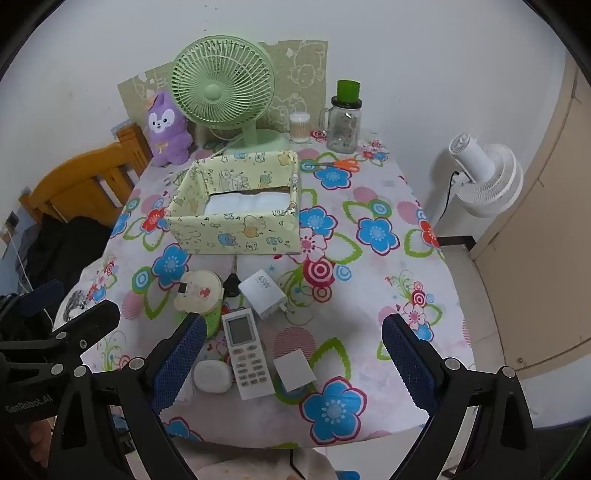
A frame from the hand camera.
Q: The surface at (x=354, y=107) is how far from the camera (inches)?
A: The camera is 16.6 inches from the surface at (x=354, y=107).
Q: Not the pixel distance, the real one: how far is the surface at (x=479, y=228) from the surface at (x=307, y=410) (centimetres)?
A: 145.6 centimetres or so.
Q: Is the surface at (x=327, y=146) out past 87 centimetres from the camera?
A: no
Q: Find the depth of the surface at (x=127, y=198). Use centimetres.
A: Close to 69.4 centimetres.
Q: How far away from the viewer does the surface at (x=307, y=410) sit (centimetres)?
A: It's 23.9 centimetres away.
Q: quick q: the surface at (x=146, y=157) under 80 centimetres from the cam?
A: yes
